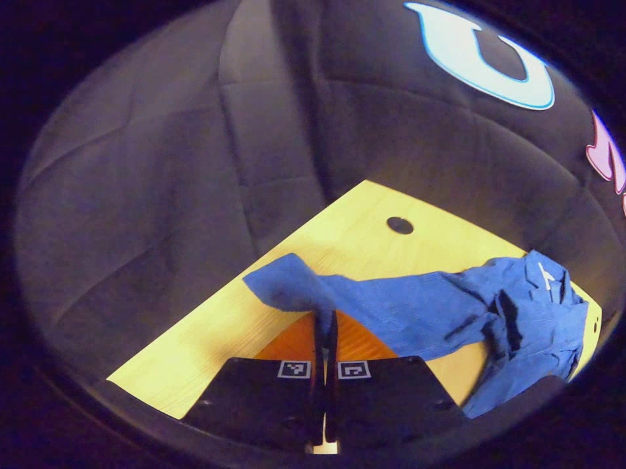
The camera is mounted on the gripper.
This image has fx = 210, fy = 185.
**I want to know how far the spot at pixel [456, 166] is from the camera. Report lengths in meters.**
0.319 m.

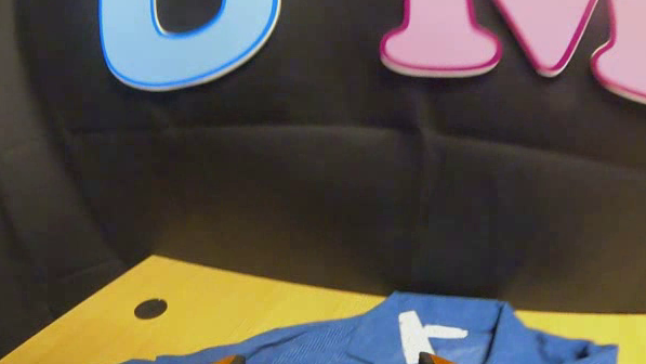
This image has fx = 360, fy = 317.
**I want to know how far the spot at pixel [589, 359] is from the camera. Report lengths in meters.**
0.249 m.

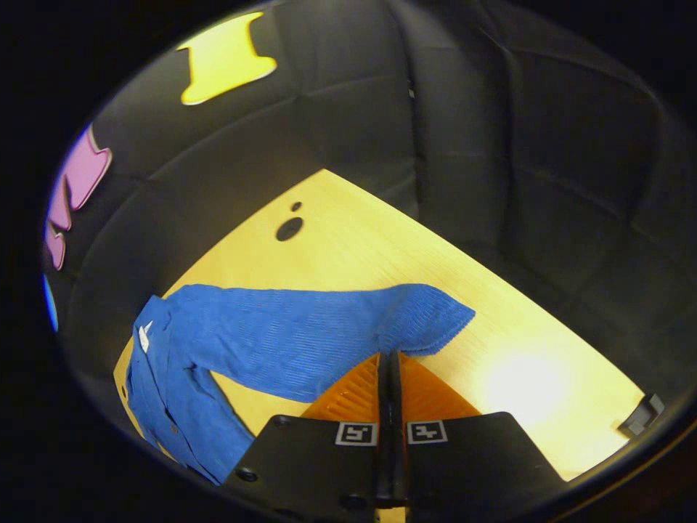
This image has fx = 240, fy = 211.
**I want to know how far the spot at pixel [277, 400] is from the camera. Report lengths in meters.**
0.198 m.

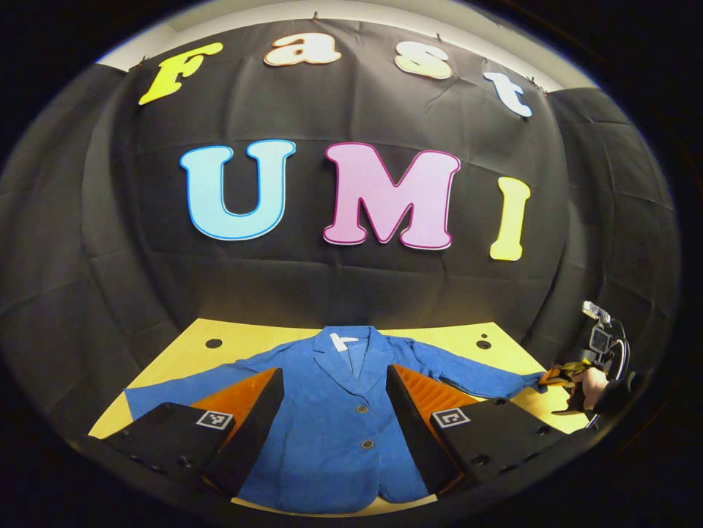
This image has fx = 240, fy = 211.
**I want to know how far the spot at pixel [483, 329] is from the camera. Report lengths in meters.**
0.710 m.

